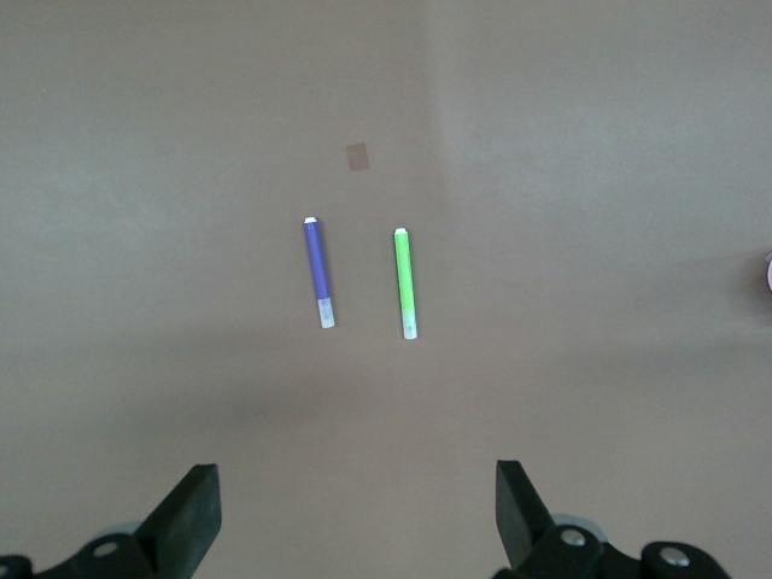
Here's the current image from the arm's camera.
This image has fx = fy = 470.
Query: how far forward along the tool axis is the purple pen at pixel [311, 226] relative to the finger tips
(in centimetres)
Result: 39.7
Query: tcp to the green pen at pixel [401, 234] along the approach axis, how far
(in centimetres)
Result: 39.5
Query: Which side of the fingers is the green pen at pixel [401, 234] on, and how far over (centimetres)?
Result: 2.3 right
Query: Gripper-frame vertical error to the green pen at pixel [401, 234] (centimetres)?
Result: 9.8 up
Query: What left-right and up-down translation of the end effector aligns it with the purple pen at pixel [311, 226], leaving depth alone (centimetres)?
Result: 8.2 left, 10.8 up
